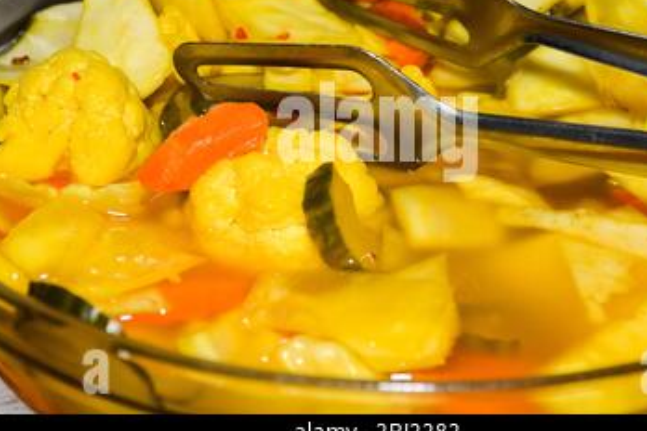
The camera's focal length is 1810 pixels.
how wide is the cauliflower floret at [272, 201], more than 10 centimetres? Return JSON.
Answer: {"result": false}
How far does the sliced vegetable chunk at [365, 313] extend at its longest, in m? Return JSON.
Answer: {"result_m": 0.052}
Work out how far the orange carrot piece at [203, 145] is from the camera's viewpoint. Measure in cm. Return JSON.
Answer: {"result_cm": 49.4}
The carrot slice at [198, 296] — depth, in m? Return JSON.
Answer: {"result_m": 0.467}
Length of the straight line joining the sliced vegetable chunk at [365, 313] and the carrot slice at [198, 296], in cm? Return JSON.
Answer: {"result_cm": 5.0}
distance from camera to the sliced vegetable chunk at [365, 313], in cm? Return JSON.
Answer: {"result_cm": 44.3}
